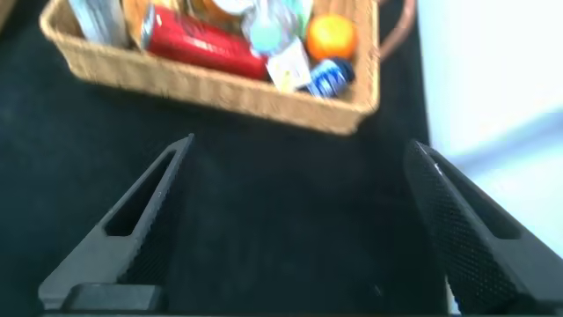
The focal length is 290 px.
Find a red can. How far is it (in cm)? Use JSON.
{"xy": [180, 39], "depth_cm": 30.6}
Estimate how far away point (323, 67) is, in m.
0.39
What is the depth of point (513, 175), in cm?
34.6
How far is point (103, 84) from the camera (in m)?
0.37
